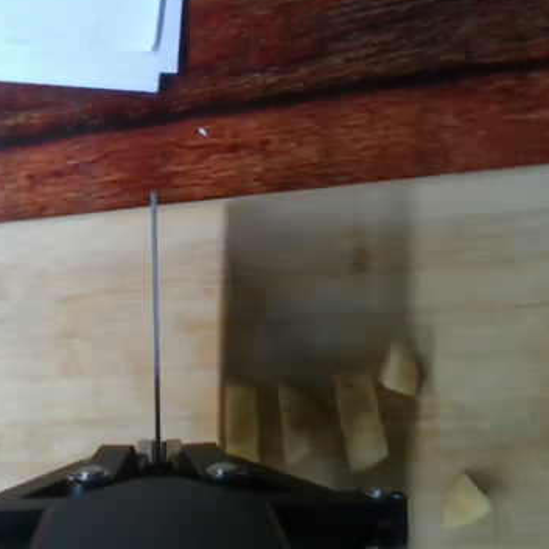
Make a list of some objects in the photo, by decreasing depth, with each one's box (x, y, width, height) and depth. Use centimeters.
- potato piece: [224, 384, 36, 78]; 32.1 cm
- potato piece: [278, 383, 47, 82]; 31.5 cm
- potato piece: [443, 471, 50, 58]; 30.8 cm
- potato piece: [379, 341, 39, 56]; 30.6 cm
- potato piece: [334, 372, 55, 99]; 29.8 cm

